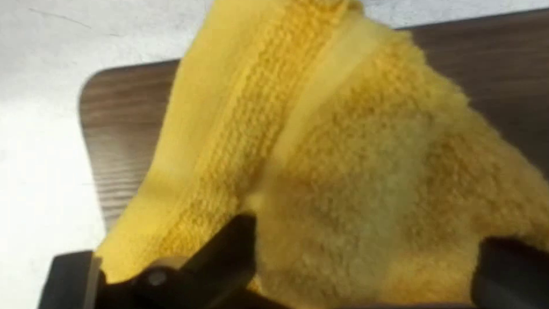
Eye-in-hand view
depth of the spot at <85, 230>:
1085 millimetres.
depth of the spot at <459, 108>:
116 millimetres.
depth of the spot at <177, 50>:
931 millimetres.
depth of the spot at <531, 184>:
117 millimetres.
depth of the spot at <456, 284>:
125 millimetres.
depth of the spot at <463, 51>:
127 millimetres.
